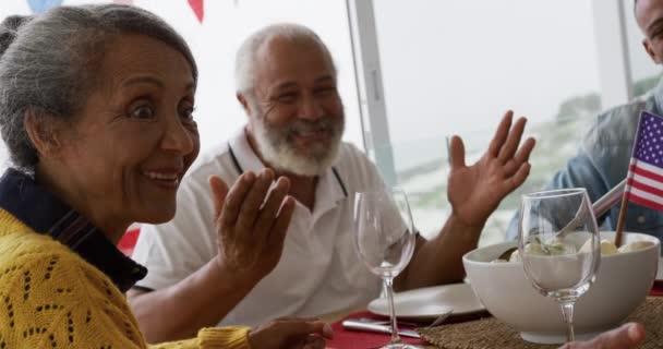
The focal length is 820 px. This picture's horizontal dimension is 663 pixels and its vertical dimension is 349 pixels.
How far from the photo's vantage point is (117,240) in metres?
1.21

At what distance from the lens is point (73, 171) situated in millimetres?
1099

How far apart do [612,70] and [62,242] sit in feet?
10.6

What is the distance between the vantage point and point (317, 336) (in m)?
1.31

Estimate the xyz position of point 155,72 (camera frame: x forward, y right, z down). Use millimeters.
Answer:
(1128, -242, -140)

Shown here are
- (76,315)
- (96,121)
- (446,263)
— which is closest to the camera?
(76,315)

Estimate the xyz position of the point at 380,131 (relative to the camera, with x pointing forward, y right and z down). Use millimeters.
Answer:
(3648, 216, -191)

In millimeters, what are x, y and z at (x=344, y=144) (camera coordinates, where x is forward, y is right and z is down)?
(2299, 35, -84)

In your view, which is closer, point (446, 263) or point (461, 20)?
point (446, 263)

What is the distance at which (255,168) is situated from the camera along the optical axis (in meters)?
2.08

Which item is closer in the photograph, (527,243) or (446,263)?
(527,243)

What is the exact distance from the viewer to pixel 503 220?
11.8 feet

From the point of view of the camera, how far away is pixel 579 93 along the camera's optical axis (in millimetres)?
3809

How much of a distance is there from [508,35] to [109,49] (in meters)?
2.85

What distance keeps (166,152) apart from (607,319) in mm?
661

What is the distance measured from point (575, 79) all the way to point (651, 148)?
7.69ft

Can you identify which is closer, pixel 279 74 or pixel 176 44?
pixel 176 44

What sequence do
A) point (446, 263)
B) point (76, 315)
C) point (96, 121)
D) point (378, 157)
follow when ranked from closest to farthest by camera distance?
point (76, 315), point (96, 121), point (446, 263), point (378, 157)

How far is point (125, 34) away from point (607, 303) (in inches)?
29.7

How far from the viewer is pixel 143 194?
1.17m

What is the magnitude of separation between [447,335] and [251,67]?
1151 millimetres

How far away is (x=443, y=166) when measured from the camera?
11.8ft

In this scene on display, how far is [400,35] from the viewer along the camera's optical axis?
12.0 ft
